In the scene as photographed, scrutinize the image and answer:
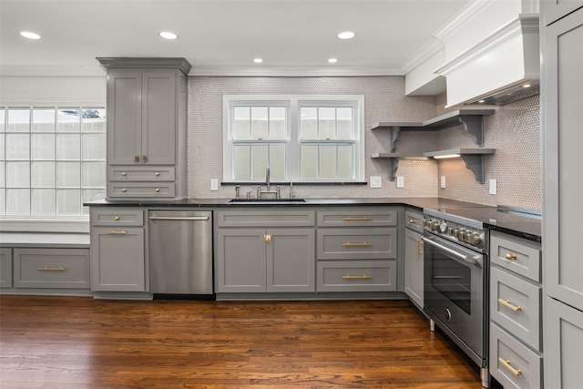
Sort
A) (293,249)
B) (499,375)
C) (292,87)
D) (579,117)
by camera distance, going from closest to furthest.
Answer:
(579,117) → (499,375) → (293,249) → (292,87)

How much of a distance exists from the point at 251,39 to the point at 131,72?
4.47 ft

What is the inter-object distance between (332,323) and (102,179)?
3068 millimetres

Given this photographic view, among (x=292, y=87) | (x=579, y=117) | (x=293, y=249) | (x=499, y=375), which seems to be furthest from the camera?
(x=292, y=87)

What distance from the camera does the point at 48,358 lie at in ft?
7.72

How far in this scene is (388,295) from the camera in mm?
3434

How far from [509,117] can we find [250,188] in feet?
8.32

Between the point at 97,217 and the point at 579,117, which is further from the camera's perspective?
the point at 97,217

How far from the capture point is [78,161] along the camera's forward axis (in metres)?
4.12

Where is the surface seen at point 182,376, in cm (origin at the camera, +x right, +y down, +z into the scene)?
(-65, 109, 213)

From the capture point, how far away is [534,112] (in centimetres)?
248

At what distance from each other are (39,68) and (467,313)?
482cm

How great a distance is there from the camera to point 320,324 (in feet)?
9.41

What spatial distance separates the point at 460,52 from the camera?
270 centimetres

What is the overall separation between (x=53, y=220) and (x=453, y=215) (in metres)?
4.19

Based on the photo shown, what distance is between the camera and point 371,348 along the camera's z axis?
2.46 meters

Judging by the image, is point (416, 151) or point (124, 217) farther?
point (416, 151)

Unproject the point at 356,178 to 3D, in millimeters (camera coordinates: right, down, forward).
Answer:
(744, -187, 4074)

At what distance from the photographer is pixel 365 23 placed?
111 inches

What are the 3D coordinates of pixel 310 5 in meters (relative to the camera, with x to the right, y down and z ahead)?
(0.13, -1.35, 2.55)

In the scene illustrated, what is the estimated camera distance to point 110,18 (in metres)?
2.75

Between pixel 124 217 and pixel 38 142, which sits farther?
pixel 38 142

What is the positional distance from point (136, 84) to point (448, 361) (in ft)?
11.9
